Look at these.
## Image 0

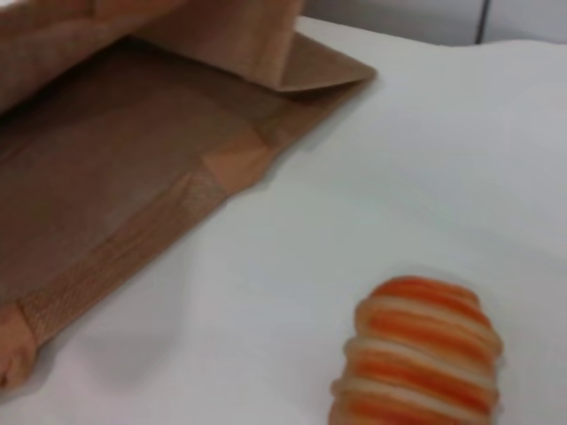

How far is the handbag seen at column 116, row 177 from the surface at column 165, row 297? About 3.6 inches
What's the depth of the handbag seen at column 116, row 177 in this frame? About 13.2 inches
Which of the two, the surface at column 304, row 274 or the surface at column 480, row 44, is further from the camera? The surface at column 480, row 44
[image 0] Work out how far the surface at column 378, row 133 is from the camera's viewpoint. About 13.0 inches
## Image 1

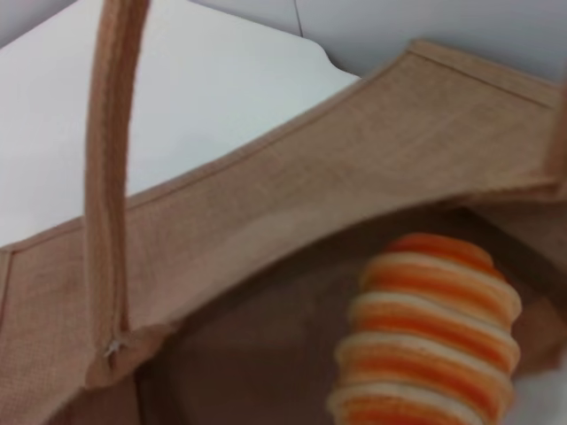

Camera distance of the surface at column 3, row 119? About 22.1 inches
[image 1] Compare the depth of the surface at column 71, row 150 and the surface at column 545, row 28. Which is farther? The surface at column 71, row 150
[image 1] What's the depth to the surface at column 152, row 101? About 20.5 inches
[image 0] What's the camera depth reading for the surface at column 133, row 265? About 11.7 inches
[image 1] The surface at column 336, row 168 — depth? About 15.5 inches
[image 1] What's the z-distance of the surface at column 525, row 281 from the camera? About 12.0 inches
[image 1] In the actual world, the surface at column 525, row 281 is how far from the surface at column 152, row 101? About 14.6 inches
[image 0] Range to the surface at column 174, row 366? About 10.4 inches
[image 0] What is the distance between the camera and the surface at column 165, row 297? About 11.3 inches
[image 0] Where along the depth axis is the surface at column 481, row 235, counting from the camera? About 11.0 inches
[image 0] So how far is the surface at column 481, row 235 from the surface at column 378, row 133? About 3.5 inches
